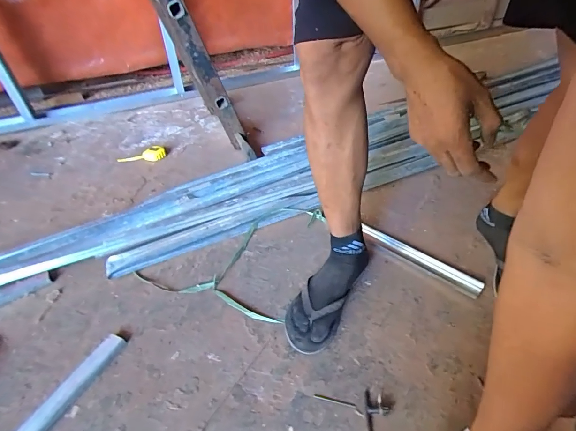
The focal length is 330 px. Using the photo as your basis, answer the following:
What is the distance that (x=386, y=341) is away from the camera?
23.89 inches

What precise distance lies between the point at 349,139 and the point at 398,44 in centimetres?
18.5

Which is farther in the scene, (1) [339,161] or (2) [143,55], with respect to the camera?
(2) [143,55]

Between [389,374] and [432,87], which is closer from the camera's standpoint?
[432,87]

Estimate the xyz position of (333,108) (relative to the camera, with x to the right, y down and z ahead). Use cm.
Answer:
(6.6, -15.4, 47.9)

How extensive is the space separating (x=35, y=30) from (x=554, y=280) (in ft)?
5.862

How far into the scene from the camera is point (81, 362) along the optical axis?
607 millimetres

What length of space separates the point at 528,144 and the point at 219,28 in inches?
54.64

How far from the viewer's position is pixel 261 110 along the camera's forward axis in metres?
1.545

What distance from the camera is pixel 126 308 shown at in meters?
0.710

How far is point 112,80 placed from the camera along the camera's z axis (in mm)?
1630

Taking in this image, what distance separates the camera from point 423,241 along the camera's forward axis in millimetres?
784

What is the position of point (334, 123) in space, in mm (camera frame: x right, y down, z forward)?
(70, -138, 499)

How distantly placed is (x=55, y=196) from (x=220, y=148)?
532mm

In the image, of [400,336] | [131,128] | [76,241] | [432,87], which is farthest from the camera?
[131,128]

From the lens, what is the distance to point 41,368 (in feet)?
1.988

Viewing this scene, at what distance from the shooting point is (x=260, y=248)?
0.801 m

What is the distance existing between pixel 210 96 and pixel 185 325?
0.670 m

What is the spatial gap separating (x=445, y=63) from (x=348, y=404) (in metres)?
0.501

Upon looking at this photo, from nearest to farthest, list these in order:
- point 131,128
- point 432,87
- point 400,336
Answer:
1. point 432,87
2. point 400,336
3. point 131,128

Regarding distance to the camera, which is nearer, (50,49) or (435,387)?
(435,387)

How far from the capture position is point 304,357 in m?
0.592

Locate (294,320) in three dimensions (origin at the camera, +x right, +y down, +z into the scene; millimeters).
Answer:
(13, 197, 625)
